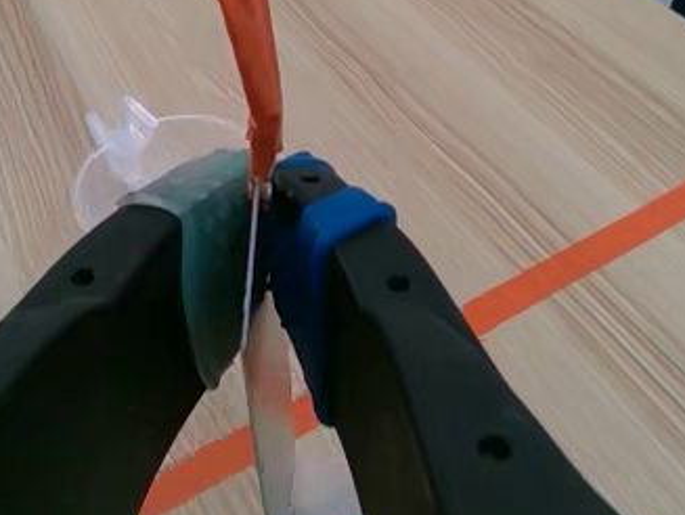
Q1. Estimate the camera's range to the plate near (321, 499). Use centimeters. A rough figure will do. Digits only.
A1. 39

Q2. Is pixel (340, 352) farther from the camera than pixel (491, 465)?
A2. yep

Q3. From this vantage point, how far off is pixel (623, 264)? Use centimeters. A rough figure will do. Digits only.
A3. 45

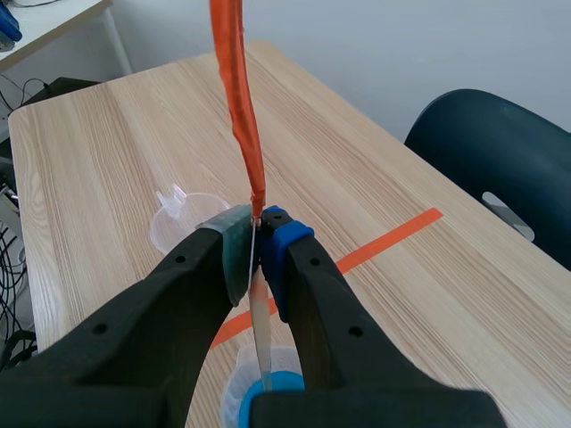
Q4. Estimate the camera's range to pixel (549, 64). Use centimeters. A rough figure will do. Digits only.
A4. 81

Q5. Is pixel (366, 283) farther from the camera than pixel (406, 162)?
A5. nope

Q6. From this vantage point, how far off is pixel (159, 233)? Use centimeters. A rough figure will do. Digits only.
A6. 41

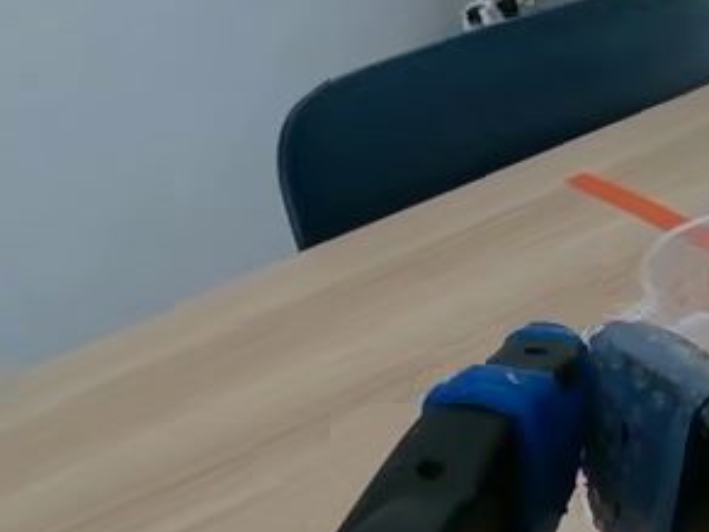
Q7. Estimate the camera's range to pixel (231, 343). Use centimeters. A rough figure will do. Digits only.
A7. 62

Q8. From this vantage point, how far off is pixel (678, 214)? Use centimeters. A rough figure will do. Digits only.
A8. 60

